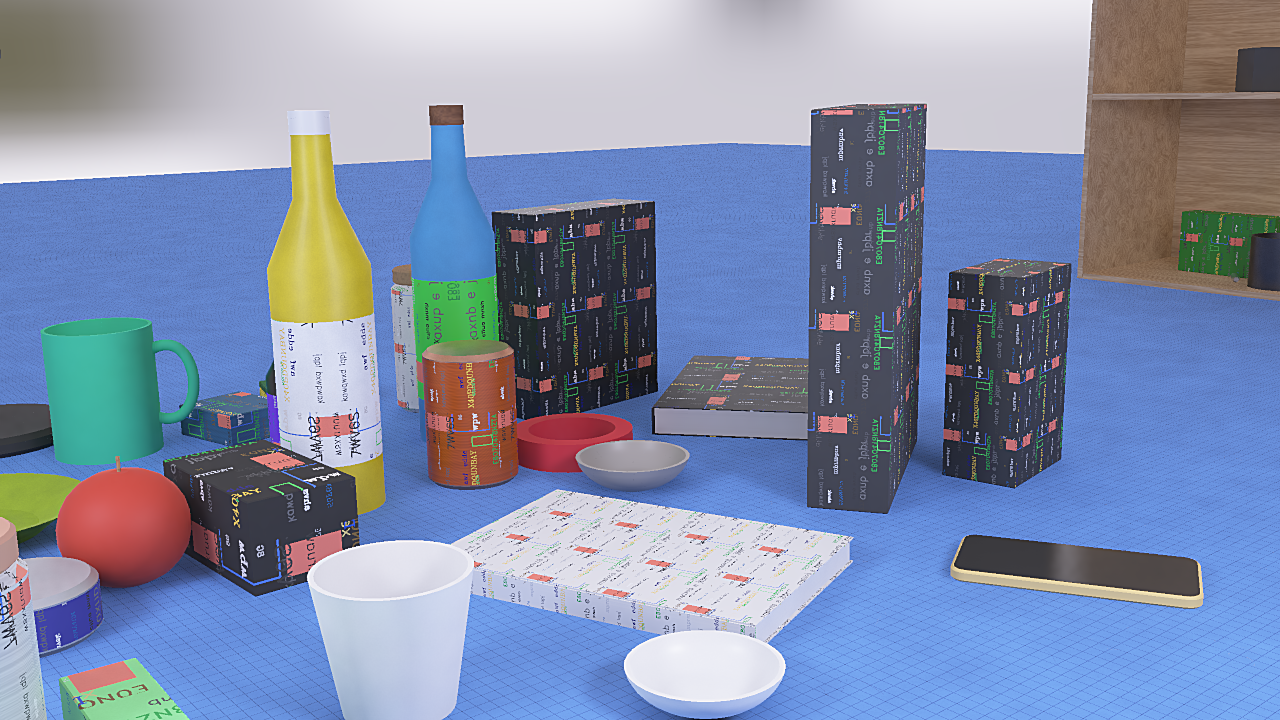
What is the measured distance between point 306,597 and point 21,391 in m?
0.754

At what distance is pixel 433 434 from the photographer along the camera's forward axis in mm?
1020

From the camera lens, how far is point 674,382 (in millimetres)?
1265

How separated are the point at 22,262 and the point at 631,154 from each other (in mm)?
3856

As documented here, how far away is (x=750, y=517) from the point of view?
0.945 m

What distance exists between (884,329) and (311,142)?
1.431 ft

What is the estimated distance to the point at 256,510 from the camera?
80.3 centimetres

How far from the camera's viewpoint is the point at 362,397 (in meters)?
0.955

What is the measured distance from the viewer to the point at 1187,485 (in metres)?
1.002

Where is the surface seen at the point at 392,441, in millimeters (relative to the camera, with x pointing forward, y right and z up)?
(1168, -227, -75)

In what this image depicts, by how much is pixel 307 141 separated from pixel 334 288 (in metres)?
0.108

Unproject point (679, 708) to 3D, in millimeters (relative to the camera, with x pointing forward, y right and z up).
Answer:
(627, 19, -171)

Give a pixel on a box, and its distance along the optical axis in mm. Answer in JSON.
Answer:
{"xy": [264, 513], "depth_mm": 807}

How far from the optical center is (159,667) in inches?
28.14

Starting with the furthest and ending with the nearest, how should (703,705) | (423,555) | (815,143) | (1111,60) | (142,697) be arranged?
1. (1111,60)
2. (815,143)
3. (423,555)
4. (703,705)
5. (142,697)

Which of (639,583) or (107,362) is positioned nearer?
(639,583)

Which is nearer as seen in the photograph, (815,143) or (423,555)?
(423,555)

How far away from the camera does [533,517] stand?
901 mm
